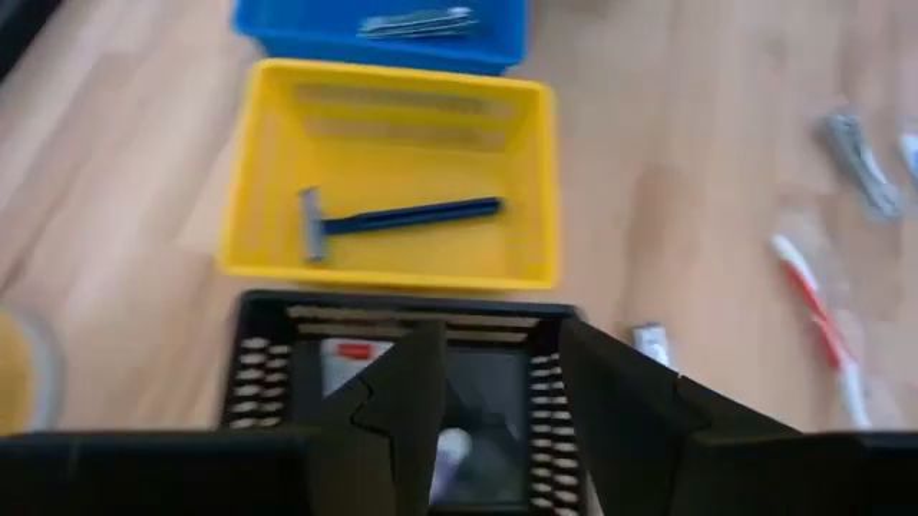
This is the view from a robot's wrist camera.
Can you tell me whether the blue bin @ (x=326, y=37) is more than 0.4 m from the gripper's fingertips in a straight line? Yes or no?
No

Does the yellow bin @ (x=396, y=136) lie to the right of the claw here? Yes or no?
No

